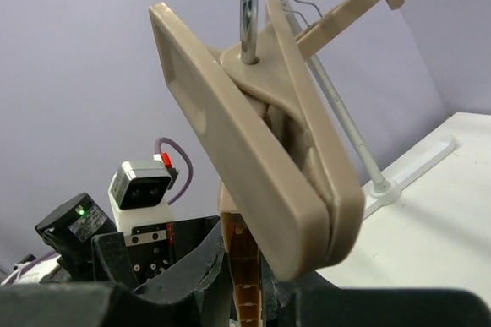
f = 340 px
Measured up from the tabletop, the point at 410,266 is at 0.0 cm.
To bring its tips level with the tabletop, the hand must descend 36.5 cm.
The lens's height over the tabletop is 42.8 cm.
